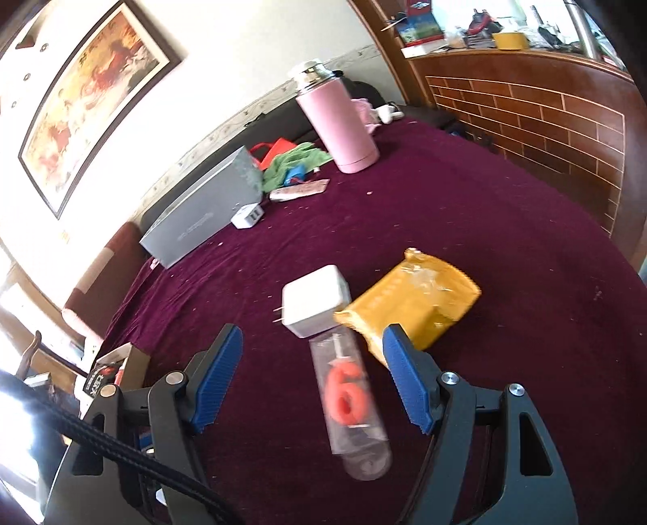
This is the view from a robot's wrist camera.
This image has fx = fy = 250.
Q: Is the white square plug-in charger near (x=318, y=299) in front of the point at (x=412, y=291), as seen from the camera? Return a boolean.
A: false
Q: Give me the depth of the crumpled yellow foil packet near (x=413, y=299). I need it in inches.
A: Its depth is about 5.4 inches.
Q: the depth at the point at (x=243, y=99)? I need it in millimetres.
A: Its depth is about 1299 millimetres.
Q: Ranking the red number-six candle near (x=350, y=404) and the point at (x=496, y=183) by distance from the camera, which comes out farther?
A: It would be the point at (x=496, y=183).
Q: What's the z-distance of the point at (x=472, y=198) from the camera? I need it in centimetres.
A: Looks like 19.1 centimetres.
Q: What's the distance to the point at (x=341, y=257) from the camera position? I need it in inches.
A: Estimated at 9.4 inches.
